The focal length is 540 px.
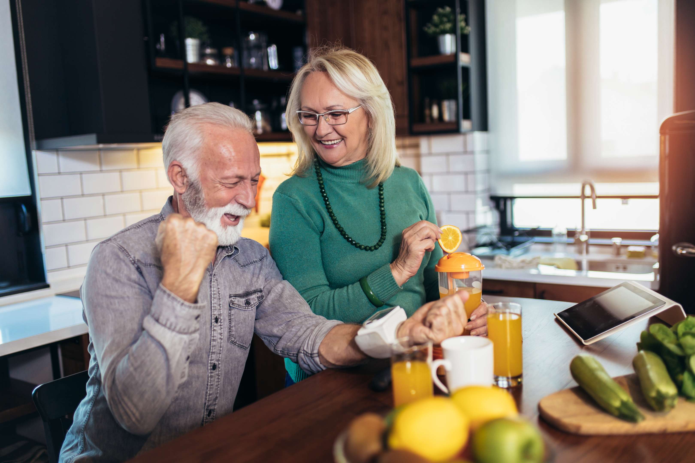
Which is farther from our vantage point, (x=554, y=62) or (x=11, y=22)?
(x=554, y=62)

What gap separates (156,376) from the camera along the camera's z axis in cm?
109

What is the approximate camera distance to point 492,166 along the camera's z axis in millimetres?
3559

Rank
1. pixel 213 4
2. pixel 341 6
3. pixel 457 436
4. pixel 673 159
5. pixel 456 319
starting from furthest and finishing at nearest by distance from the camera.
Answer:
pixel 341 6 → pixel 213 4 → pixel 673 159 → pixel 456 319 → pixel 457 436

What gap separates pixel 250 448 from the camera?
0.89 metres

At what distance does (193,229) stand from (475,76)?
2674 mm

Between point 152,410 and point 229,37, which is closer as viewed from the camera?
point 152,410

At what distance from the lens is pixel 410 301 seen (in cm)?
162

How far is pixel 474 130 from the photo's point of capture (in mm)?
3330

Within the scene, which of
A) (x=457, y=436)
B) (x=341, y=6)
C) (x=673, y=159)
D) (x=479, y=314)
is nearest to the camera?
(x=457, y=436)

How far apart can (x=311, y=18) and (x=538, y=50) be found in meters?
1.44

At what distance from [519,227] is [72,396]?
2.86m

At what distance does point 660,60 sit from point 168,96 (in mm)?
2698

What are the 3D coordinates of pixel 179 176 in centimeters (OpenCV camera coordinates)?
(-42, -14, 136)

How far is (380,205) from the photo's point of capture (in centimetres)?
170

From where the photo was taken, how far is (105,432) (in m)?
1.25

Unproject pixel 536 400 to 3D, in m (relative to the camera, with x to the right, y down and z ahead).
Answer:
(0.35, 0.32, 1.01)

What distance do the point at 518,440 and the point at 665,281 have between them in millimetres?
1725

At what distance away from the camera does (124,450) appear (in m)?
1.25

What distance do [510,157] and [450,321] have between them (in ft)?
8.57

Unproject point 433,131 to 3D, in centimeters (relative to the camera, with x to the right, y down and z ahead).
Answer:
(52, -61, 327)

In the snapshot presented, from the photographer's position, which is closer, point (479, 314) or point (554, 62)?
point (479, 314)

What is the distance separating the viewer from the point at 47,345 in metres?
1.95
